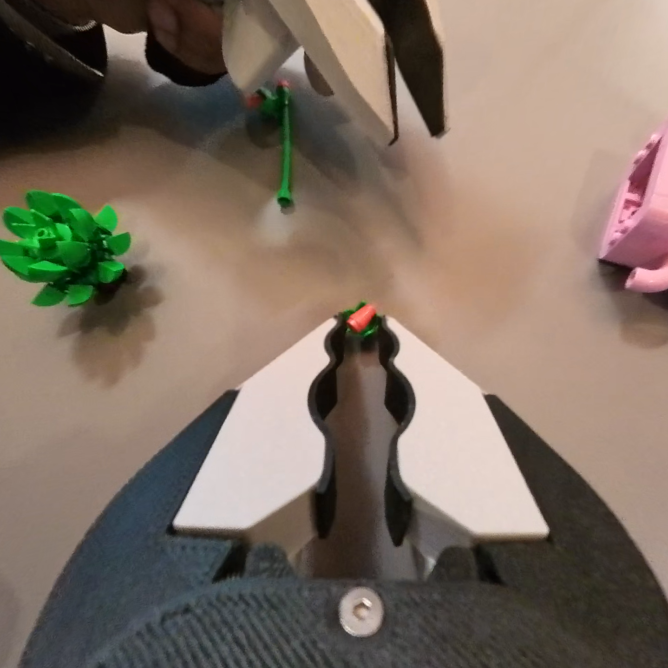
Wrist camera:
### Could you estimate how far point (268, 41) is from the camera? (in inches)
Around 5.0 inches

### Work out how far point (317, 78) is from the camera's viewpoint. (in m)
Around 0.168 meters

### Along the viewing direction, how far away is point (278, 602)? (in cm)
Around 4.9 centimeters

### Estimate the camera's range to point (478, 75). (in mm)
Around 193 millimeters

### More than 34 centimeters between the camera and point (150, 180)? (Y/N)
N

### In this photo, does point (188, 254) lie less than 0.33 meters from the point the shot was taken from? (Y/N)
Y

